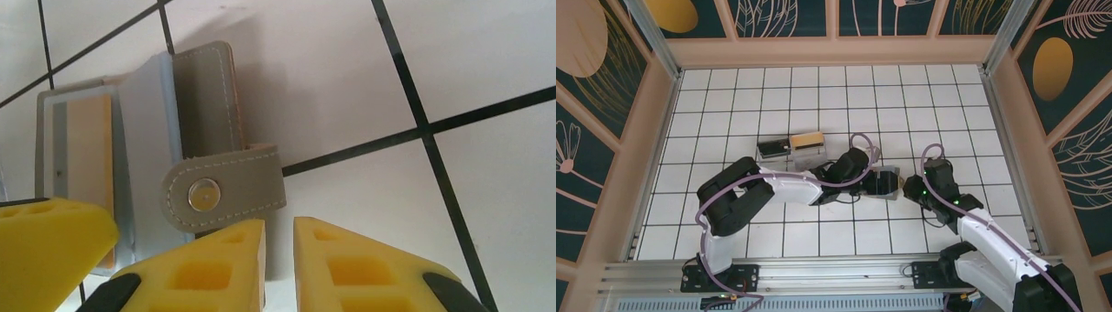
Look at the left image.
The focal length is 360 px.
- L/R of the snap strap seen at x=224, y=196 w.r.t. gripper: left
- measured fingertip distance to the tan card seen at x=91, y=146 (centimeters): 13.2
